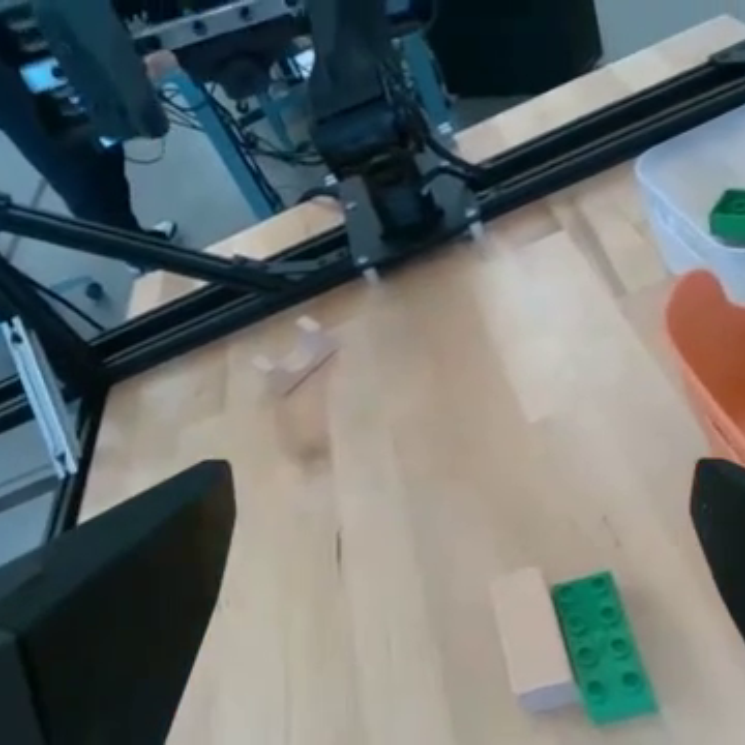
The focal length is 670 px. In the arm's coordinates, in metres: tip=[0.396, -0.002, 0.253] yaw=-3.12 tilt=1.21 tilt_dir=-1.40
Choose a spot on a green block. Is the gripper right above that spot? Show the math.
Green block: pixel (613, 683)
Spot straight below the gripper: below the picture
Offset right in the picture: about -0.009 m
Offset up in the picture: about 0.056 m
Picture right, in the arm's axes = (cos(yaw), sin(yaw)) = (cos(-3.12), sin(-3.12)) = (-1.000, -0.022)
Picture up, in the arm's axes = (-sin(yaw), cos(yaw)) = (0.022, -1.000)
Move = offset right * picture right + offset up * picture up = -0.009 * (-1.000, -0.022) + 0.056 * (0.022, -1.000) = (0.010, -0.056) m
Target = tip + move = (0.396, -0.002) + (0.010, -0.056) = (0.406, -0.058) m
Length of the move = sqrt(0.010^2 + (-0.056)^2) = 0.057 m
Lined up (within 0.02 m)? 0.057 >= 0.02, so no
